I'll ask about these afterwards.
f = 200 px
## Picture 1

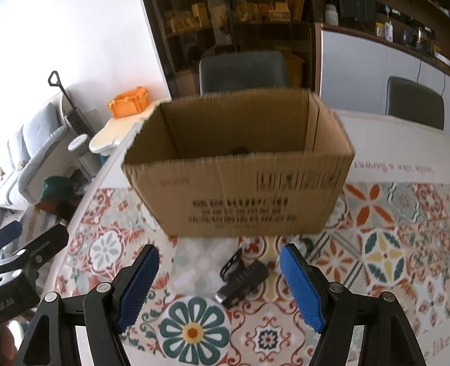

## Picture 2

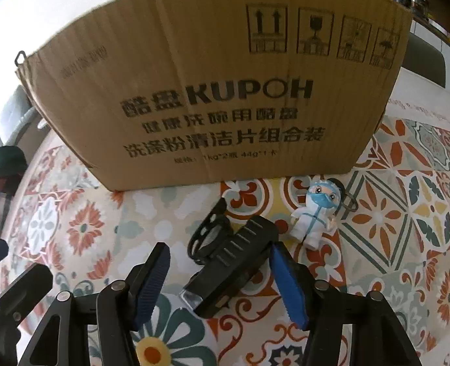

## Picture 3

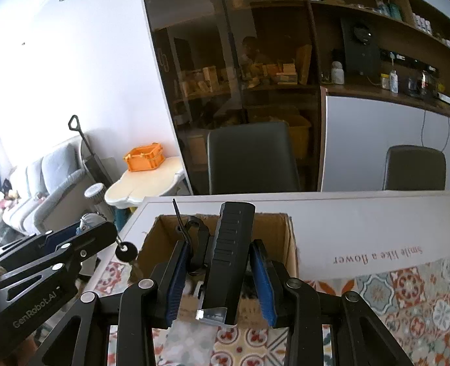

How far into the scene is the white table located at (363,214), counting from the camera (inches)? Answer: 17.9 inches
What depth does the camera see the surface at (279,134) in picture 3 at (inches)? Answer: 32.7 inches
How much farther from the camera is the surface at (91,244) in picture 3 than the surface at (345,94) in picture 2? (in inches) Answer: 1.1 inches
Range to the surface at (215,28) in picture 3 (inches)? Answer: 32.1 inches
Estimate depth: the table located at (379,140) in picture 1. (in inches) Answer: 15.5 inches
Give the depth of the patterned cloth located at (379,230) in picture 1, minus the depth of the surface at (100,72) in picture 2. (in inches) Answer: 6.6 inches
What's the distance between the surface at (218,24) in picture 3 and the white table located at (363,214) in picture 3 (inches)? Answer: 41.4 inches
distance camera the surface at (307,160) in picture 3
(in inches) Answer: 46.1 inches
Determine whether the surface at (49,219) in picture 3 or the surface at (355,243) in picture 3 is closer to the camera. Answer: the surface at (355,243) in picture 3
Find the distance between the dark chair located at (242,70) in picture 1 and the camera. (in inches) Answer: 29.2 inches
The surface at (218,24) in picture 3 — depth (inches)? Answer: 31.5 inches
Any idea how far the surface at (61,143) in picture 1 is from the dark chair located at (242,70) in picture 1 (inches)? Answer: 66.3 inches
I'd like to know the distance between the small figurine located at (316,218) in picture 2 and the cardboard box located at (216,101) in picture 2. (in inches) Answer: 3.7 inches
